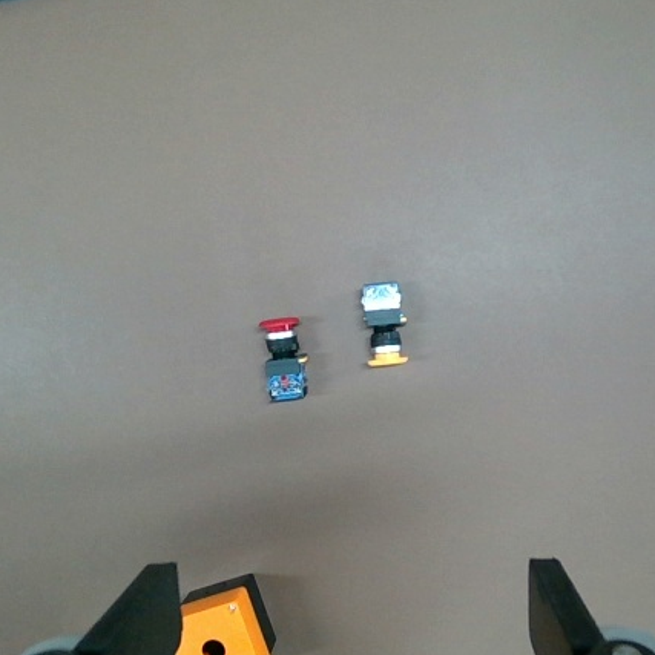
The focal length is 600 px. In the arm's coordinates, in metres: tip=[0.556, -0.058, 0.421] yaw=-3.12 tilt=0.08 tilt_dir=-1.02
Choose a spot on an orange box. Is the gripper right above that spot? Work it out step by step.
Orange box: pixel (227, 632)
Where the gripper would land: (396, 396)
Gap right in the image ≈ -0.156 m
Gap up in the image ≈ -0.210 m
Image right, in the arm's axes = (cos(yaw), sin(yaw)) = (cos(-3.12), sin(-3.12)) = (-1.000, -0.022)
Image up, in the arm's axes = (-sin(yaw), cos(yaw)) = (0.022, -1.000)
Move = gap right × image right + gap up × image up = -0.156 × (-1.000, -0.022) + (-0.210) × (0.022, -1.000) = (0.151, 0.213) m
New position = tip + move = (0.556, -0.058) + (0.151, 0.213) = (0.707, 0.155) m
Length of the move = √(0.151² + 0.213²) = 0.261 m
Lined up (within 0.02 m)? 0.261 ≥ 0.02, so no
